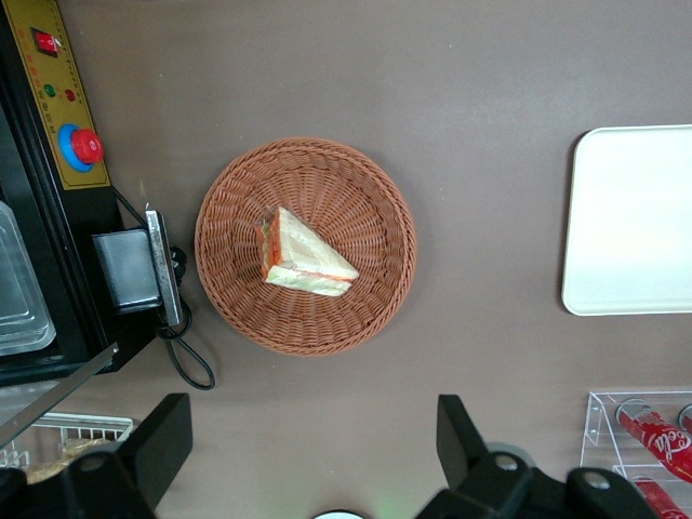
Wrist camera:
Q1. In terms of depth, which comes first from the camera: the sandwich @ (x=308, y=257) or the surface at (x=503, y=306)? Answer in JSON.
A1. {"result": "sandwich @ (x=308, y=257)"}

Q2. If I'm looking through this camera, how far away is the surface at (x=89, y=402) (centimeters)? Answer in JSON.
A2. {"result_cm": 67.7}

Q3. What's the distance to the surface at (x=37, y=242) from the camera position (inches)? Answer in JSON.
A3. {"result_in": 18.5}

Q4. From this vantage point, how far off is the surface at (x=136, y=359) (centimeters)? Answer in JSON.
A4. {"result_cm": 65.6}

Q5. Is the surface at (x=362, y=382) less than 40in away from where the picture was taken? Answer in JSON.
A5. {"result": true}

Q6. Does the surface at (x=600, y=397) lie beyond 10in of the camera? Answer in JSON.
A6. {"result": true}

